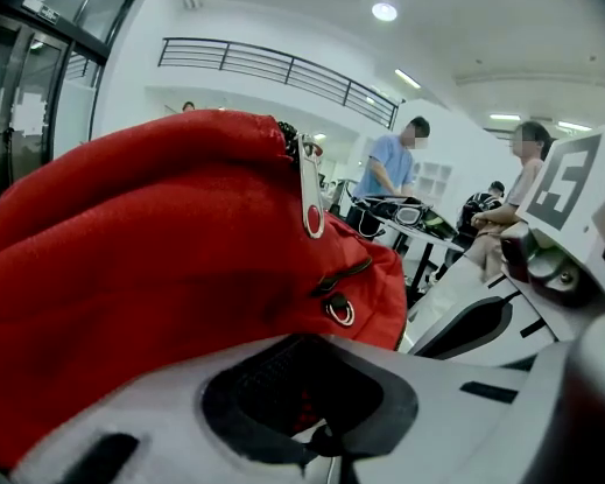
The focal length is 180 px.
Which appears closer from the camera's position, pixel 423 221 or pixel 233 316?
pixel 233 316

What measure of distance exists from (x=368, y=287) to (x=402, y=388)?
6.28 inches

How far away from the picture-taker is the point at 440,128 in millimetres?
2665

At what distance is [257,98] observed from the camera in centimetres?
316.9

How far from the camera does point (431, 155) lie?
9.289ft

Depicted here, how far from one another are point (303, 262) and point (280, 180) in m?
0.044

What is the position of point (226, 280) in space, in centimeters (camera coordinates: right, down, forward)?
(-3.2, 1.6, 7.0)

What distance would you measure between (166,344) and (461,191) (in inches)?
144.39

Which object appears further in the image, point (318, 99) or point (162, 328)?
point (318, 99)

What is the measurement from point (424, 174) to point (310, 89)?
10.225ft

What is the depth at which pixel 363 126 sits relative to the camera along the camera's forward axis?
387.0 cm

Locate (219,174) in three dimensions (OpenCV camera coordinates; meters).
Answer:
(-0.037, -0.031, 0.072)

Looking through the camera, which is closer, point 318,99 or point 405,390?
point 405,390

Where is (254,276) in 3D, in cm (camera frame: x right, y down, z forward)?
(-2.1, 1.6, 7.6)

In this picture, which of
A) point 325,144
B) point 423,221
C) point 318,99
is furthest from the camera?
point 325,144

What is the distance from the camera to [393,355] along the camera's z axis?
0.068 metres

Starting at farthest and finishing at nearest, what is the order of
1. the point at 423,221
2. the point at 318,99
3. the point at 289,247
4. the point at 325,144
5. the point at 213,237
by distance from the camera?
the point at 325,144
the point at 318,99
the point at 423,221
the point at 289,247
the point at 213,237

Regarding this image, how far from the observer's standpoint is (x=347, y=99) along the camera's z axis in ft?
11.762

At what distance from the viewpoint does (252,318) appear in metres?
0.084

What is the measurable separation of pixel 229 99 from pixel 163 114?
6.268 ft

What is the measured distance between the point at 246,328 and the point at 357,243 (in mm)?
156

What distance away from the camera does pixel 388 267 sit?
237mm

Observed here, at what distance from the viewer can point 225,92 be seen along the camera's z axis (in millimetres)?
2997
